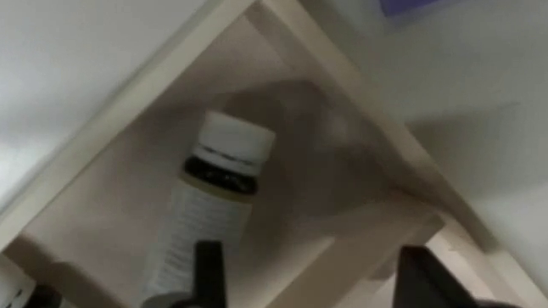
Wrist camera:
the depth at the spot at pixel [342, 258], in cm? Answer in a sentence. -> The camera sees the spot at pixel [342, 258] at a depth of 20.7 cm.
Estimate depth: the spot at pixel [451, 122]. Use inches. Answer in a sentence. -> In this image, the depth of the spot at pixel [451, 122] is roughly 8.6 in.
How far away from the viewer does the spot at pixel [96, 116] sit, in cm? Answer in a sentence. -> The range from the camera to the spot at pixel [96, 116] is 17.2 cm.
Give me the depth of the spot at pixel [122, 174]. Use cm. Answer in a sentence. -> From the viewpoint of this photo, the spot at pixel [122, 174] is 18.6 cm away.
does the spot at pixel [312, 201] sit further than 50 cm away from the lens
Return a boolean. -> False
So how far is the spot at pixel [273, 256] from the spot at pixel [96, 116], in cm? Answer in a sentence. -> The distance separating the spot at pixel [273, 256] and the spot at pixel [96, 116] is roughly 7.5 cm.
